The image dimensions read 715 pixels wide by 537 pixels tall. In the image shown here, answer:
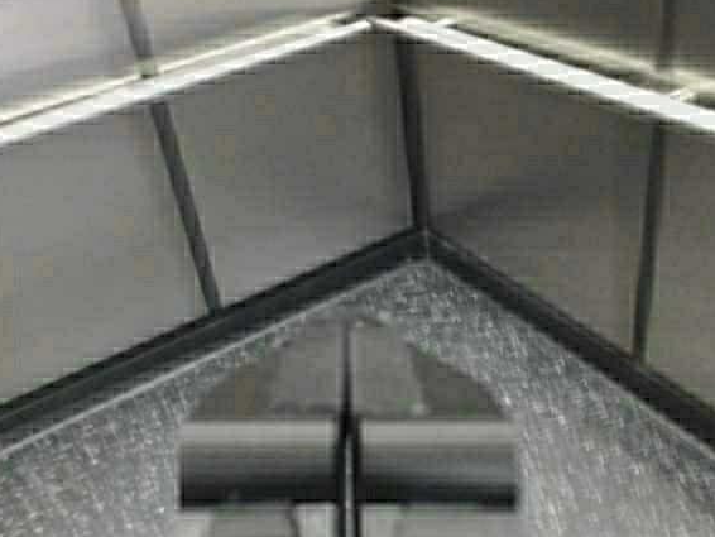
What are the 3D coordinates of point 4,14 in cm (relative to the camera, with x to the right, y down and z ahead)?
(-49.4, -35.5, 118.8)

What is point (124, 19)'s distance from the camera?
4.191 feet

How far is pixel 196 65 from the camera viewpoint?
4.467 feet

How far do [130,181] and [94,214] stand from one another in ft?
0.264

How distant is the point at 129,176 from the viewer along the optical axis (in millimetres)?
1386

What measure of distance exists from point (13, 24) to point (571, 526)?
105.3 centimetres

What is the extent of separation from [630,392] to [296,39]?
2.648 feet

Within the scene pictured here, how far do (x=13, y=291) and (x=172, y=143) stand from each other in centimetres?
35.3

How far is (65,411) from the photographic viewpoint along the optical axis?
1463mm

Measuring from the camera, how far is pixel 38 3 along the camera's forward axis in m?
1.205

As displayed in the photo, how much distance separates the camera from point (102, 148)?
4.405 ft

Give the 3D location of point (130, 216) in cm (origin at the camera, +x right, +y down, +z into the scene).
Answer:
(-38.2, -8.7, 141.8)

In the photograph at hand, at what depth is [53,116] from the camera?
1276 millimetres

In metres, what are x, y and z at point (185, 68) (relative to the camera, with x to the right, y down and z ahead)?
(-0.276, -0.319, 1.356)

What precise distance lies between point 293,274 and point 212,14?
526 millimetres

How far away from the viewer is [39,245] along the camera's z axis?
4.443ft

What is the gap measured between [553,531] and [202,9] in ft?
3.101

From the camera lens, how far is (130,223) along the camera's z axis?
4.665 ft
